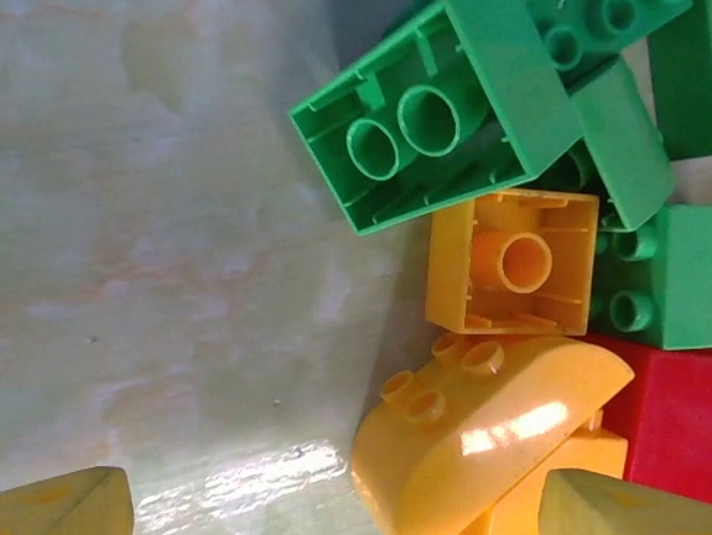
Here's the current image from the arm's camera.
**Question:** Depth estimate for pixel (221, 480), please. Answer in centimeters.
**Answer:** 13.3 cm

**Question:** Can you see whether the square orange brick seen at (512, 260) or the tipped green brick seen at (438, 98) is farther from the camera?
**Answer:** the square orange brick

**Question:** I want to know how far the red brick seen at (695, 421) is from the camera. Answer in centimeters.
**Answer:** 13.1 cm

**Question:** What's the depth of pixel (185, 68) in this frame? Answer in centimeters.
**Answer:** 12.5 cm

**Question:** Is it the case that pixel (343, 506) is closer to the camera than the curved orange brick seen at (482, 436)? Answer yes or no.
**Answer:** no

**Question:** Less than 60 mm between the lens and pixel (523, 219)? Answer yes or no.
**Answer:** no

